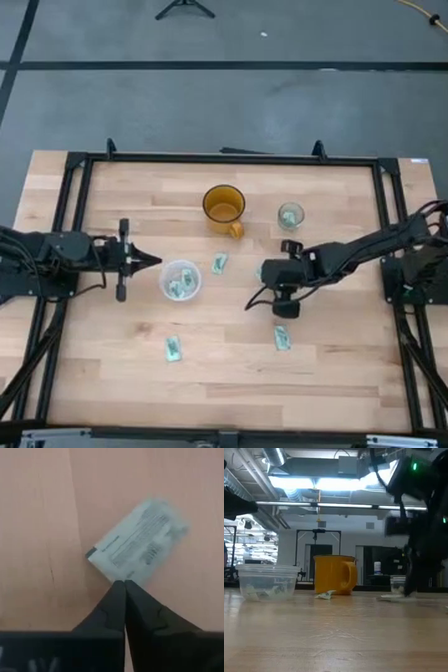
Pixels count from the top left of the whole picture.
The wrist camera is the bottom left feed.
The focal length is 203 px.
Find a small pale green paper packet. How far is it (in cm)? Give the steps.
Location: (139, 549)
Edge pixels: (106, 578), (173, 511)
Apparent size = sqrt((173 - 106)**2 + (578 - 511)**2) = 95 px
Physical size ~ 5.7 cm
Distance from the camera = focal length * physical size / apparent size = 203 * 5.7 / 95 = 12.2 cm
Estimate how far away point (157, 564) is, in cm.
11.8
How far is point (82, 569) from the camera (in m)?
0.115
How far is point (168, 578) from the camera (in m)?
0.121
